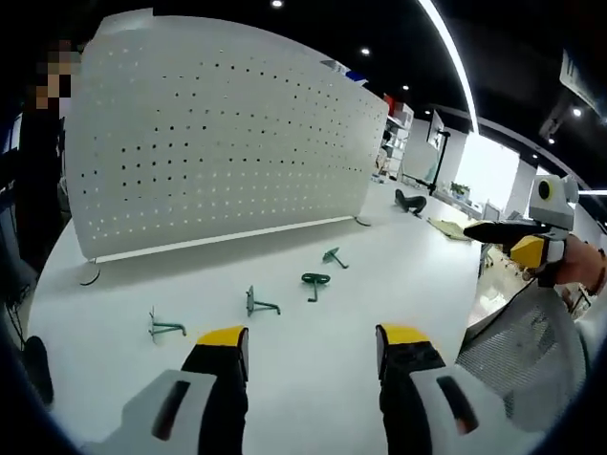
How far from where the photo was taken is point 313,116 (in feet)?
1.182

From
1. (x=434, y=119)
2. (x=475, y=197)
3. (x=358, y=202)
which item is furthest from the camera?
(x=475, y=197)

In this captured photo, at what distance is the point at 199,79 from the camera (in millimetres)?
206

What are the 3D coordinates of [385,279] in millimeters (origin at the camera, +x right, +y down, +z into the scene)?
(157, 99, 354)

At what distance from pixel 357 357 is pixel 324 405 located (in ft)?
0.250

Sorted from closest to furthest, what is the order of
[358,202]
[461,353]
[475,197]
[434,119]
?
[461,353] → [358,202] → [434,119] → [475,197]

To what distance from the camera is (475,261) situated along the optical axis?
0.525 meters

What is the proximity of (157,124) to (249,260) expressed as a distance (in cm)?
26.6

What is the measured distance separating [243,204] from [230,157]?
9.3 cm

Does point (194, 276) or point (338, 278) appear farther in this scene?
point (338, 278)

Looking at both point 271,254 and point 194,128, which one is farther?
point 271,254

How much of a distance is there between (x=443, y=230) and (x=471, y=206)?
9.231 ft

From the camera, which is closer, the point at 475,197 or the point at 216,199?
the point at 216,199

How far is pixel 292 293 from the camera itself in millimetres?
282

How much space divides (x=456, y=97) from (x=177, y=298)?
518.5 cm

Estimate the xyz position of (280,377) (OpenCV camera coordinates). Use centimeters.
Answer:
(-2.5, 15.2, 16.4)

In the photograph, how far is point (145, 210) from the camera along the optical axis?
0.247m

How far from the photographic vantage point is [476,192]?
12.147 feet

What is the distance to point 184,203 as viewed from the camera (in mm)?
288

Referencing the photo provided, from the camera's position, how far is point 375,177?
5.151 ft

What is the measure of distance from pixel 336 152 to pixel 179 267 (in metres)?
0.397

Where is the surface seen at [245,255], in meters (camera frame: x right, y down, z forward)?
(-0.102, 0.049, 0.342)

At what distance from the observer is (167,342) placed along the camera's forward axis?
0.159 meters
